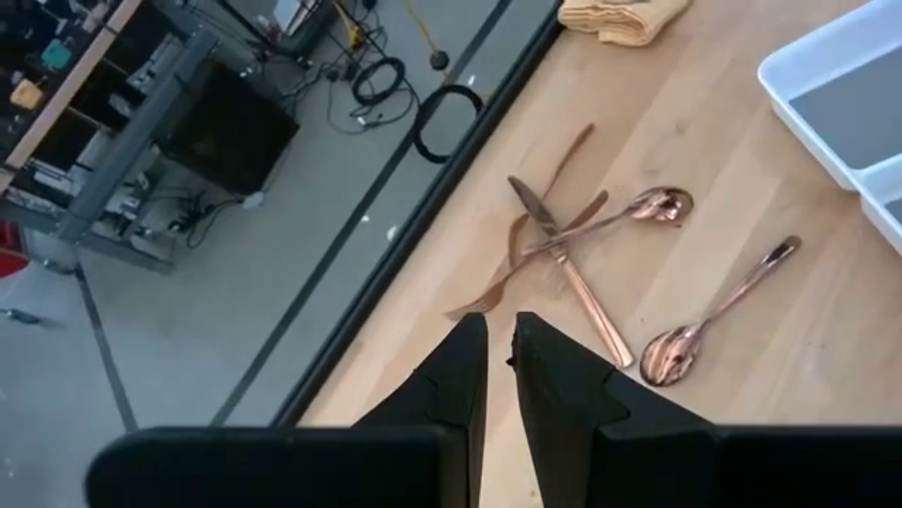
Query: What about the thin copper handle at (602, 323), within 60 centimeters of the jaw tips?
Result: yep
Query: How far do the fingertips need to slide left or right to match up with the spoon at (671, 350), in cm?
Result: 16.1 right
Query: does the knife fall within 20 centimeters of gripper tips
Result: nope
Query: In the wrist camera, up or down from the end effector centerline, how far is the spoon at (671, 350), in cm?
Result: 13.6 down
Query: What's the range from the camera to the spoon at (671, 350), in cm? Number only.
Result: 36.0
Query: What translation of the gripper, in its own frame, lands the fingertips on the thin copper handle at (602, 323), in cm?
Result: 11.8 right / 13.4 down / 25.9 forward
